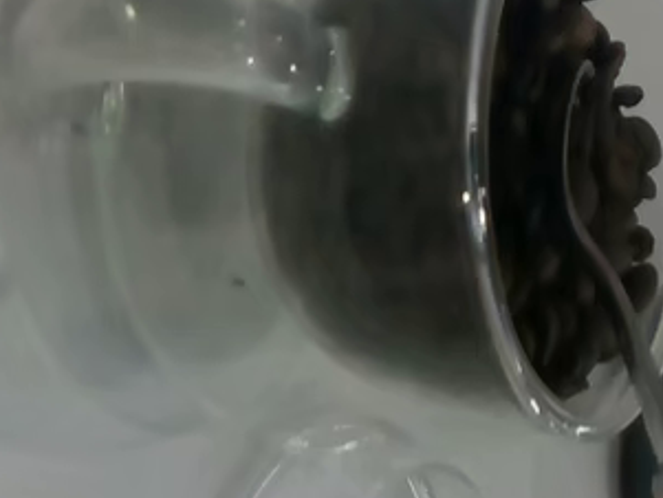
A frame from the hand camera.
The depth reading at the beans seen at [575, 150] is 22.3 centimeters.
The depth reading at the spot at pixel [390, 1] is 19.6 centimeters.
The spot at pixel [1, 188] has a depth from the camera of 21.6 centimeters.
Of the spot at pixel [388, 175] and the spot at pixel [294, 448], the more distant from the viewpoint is the spot at pixel [294, 448].
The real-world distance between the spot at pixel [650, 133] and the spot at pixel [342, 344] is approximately 6.6 centimeters.
